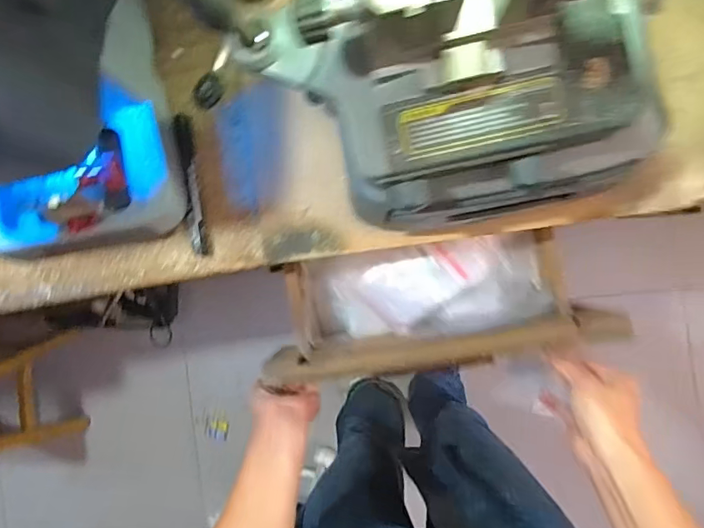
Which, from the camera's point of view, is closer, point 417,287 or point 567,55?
point 567,55

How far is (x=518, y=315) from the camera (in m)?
0.535

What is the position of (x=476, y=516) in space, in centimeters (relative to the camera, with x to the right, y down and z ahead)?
(12.2, 25.7, 52.1)

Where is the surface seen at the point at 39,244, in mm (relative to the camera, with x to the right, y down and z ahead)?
(-306, -19, 436)

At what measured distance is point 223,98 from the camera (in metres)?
0.474

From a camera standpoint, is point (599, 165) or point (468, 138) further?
point (599, 165)

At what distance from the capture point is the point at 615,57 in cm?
33.8

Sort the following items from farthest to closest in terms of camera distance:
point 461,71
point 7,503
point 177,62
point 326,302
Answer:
1. point 7,503
2. point 326,302
3. point 177,62
4. point 461,71

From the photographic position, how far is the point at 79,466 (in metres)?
1.214

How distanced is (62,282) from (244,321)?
2.481 feet

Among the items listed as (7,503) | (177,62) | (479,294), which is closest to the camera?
(177,62)

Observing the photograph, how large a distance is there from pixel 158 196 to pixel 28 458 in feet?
3.830

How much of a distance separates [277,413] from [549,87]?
35.2 cm

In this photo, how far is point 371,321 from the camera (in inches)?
23.20

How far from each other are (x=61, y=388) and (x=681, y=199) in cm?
139.2

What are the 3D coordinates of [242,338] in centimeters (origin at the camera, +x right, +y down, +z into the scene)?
(-28.6, 19.1, 122.5)

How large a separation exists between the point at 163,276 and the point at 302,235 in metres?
0.154

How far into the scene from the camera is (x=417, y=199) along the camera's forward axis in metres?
0.344

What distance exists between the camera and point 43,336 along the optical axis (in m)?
1.231

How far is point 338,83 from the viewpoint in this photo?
13.53 inches

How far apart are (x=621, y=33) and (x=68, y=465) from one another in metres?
1.446

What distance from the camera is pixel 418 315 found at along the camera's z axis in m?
0.553

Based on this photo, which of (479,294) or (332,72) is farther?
(479,294)
